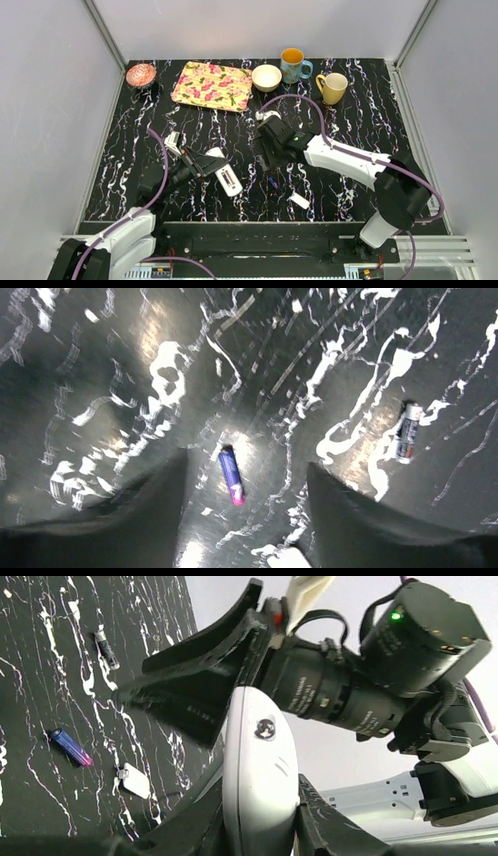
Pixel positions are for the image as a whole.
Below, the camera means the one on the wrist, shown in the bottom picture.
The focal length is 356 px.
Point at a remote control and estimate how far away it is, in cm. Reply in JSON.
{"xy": [259, 771], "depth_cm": 8.7}
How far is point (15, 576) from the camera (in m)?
0.278
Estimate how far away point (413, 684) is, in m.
0.238
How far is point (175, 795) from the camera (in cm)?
50.4
